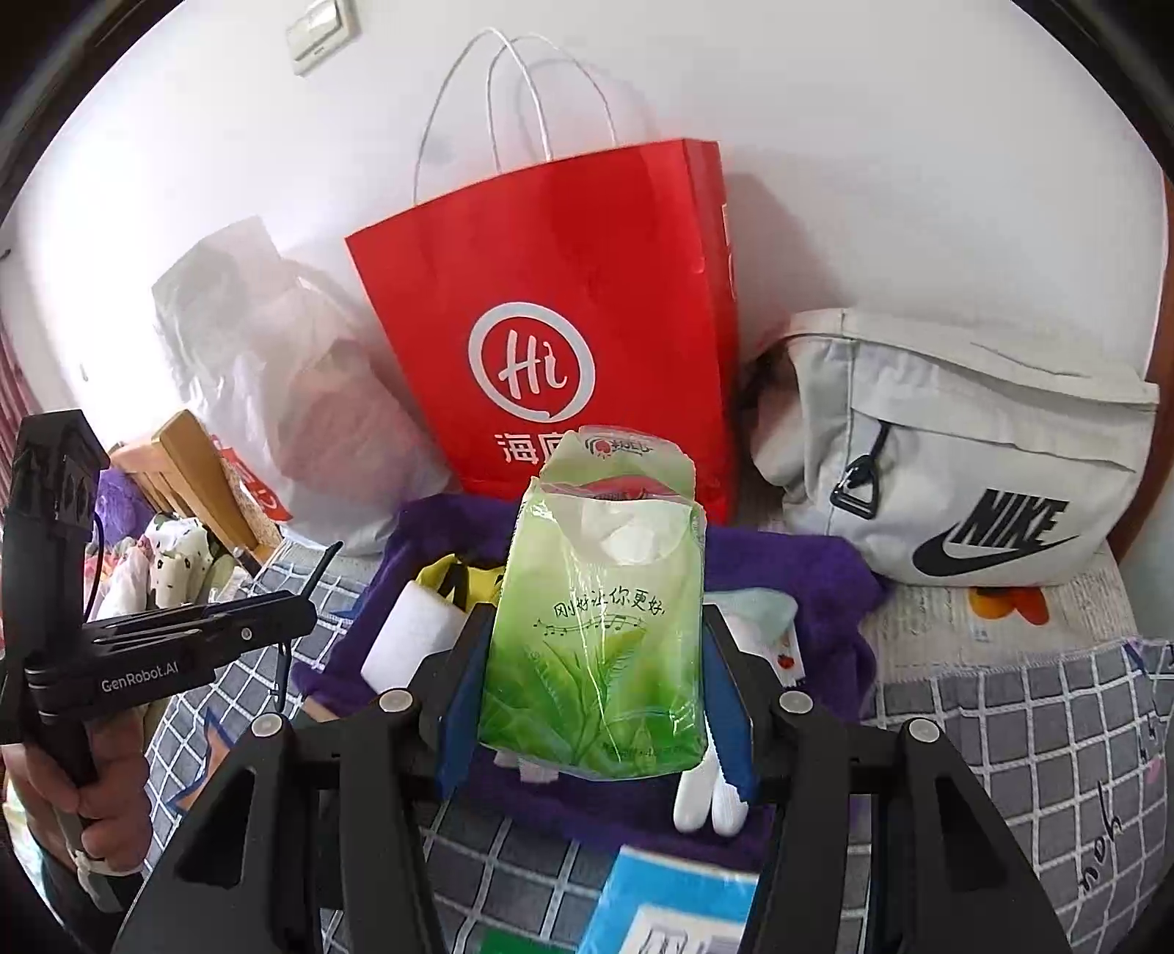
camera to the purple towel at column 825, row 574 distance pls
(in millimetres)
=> 258mm
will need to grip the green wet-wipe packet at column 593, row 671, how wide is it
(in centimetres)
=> 4.7cm
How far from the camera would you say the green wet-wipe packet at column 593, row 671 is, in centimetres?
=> 9.3cm
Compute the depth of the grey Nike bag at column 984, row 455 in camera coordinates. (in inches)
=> 7.5in
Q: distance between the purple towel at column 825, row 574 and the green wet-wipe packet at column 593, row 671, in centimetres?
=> 22.0cm
